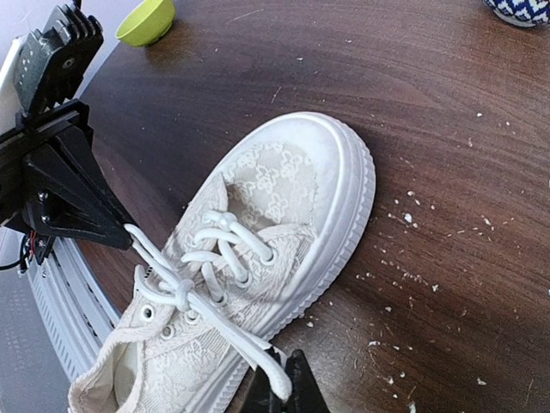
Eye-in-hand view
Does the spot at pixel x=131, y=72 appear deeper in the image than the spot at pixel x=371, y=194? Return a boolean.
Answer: true
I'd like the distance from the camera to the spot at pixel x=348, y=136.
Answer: 5.8 inches
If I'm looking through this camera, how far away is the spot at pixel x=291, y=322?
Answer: 6.7 inches
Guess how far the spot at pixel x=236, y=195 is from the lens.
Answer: 6.7 inches
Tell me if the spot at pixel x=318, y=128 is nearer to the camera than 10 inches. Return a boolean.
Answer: true
